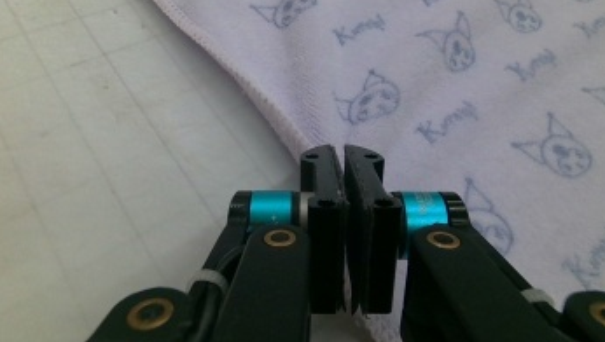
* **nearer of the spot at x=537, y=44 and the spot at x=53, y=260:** the spot at x=53, y=260
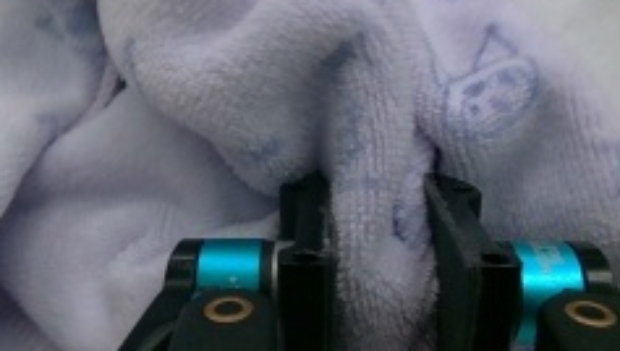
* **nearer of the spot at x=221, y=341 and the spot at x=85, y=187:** the spot at x=221, y=341
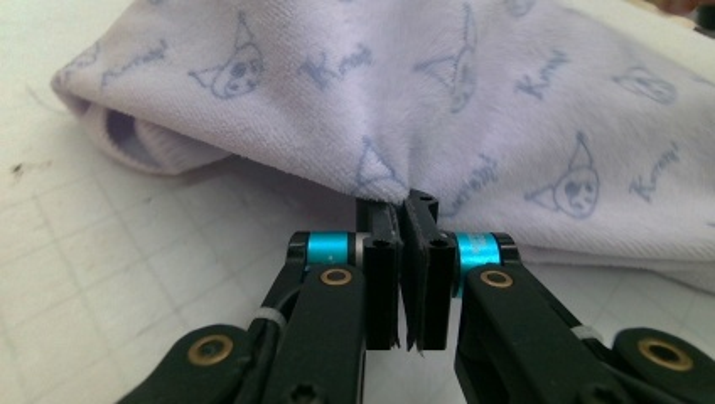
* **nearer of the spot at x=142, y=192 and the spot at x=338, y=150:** the spot at x=338, y=150
